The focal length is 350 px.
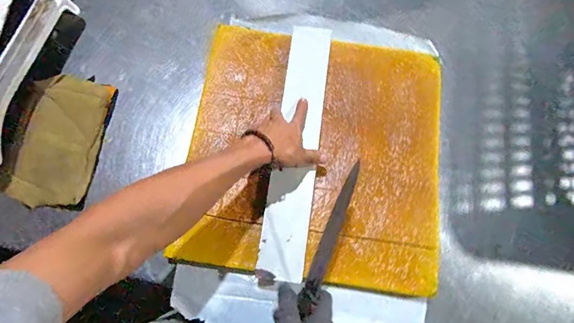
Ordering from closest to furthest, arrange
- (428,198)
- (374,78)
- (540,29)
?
(428,198)
(374,78)
(540,29)

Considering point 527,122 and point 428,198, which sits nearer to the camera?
point 428,198

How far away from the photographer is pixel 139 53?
26.82 inches

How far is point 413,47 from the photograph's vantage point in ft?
2.180

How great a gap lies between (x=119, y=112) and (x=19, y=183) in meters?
0.199

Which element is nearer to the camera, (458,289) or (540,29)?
(458,289)

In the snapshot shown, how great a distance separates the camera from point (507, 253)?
0.583 metres

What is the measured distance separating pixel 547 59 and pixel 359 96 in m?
0.406

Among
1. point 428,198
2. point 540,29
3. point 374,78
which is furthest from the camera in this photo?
point 540,29

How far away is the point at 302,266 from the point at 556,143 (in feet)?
1.695

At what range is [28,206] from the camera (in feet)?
1.923

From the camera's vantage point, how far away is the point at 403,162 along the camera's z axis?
1.928ft

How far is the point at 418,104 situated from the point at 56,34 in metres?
0.670

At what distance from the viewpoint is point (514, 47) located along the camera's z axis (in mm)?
723

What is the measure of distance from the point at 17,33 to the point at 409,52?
2.192 feet

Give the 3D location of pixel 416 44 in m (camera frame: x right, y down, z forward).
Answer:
(0.251, -0.226, 0.670)

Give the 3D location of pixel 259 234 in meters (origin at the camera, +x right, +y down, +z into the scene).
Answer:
(-0.043, 0.114, 0.542)

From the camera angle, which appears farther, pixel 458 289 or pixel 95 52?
pixel 95 52

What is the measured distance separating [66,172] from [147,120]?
0.536ft

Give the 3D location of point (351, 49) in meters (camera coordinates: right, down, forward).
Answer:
(0.120, -0.208, 0.643)

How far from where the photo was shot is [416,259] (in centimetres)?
53.8

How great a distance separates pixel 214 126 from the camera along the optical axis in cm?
60.5

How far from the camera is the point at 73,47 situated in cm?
66.8
